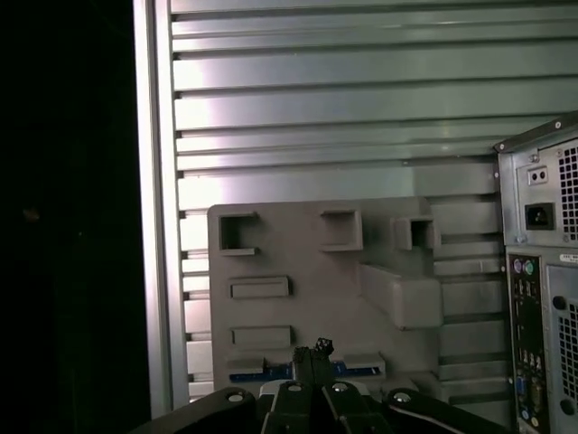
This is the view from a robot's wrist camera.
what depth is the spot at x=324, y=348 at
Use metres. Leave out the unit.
0.160
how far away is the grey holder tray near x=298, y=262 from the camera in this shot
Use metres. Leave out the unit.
0.344
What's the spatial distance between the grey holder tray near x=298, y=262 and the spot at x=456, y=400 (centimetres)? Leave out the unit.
20.9
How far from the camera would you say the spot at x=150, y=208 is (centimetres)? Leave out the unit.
34.9
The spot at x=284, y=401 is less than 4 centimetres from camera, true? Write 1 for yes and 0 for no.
0
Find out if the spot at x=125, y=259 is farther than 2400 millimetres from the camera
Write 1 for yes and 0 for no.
0
